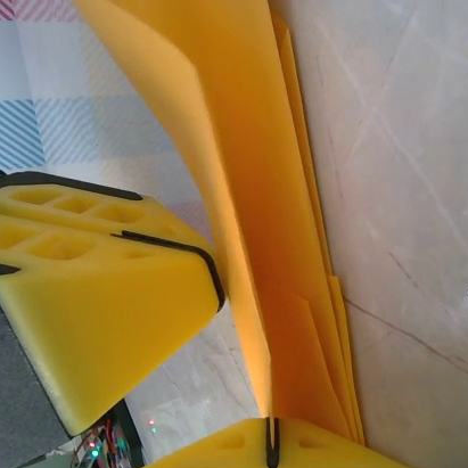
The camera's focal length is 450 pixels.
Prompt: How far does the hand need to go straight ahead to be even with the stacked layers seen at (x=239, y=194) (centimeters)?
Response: 1.0 centimeters.

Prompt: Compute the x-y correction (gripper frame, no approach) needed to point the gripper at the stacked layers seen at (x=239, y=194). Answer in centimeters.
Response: 0.6 centimeters left, then 5.0 centimeters up.

